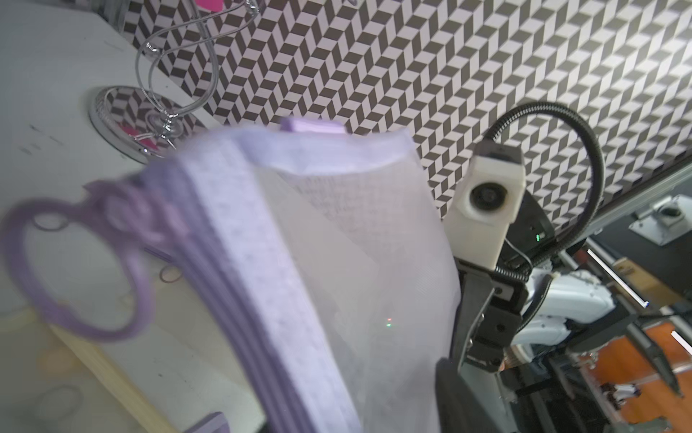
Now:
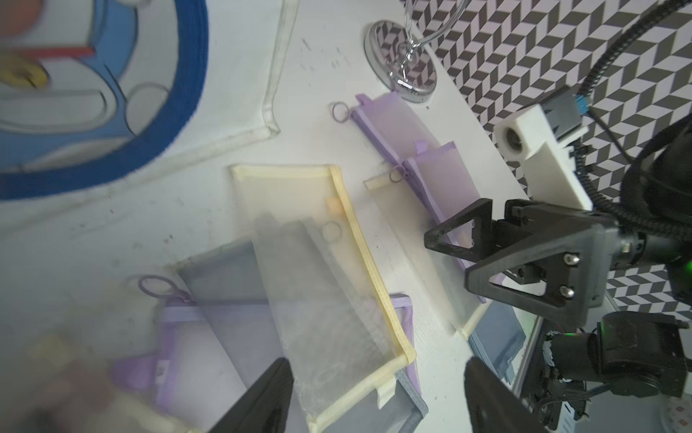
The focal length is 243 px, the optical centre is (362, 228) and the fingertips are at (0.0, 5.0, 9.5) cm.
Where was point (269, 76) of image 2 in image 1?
out of view
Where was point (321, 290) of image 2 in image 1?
out of view
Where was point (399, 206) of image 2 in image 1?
[187, 309]
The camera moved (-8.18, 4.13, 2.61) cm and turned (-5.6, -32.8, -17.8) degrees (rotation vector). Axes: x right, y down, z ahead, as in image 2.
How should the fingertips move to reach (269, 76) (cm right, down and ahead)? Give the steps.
In image 1: out of view, so can't triangulate
Estimated depth ~ 23.2 cm
Right of the camera ~ -8.9 cm
Down from the camera ~ -13.7 cm
From the fingertips = (right, down, depth) - fingertips = (-8.9, -13.7, 23.2) - (0.0, 5.0, 9.5) = (-8.9, -18.7, 13.7) cm
If I closed now, would that point be between the fingertips? no
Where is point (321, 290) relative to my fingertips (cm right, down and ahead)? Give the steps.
In image 1: out of view, so can't triangulate
Estimated depth ~ 23.9 cm
Right of the camera ~ -4.0 cm
Down from the camera ~ 5.8 cm
From the fingertips = (right, down, depth) - fingertips = (-4.0, 5.8, 23.9) - (0.0, 5.0, 9.5) = (-4.0, 0.8, 14.4) cm
If I closed now, would that point be between the fingertips? no
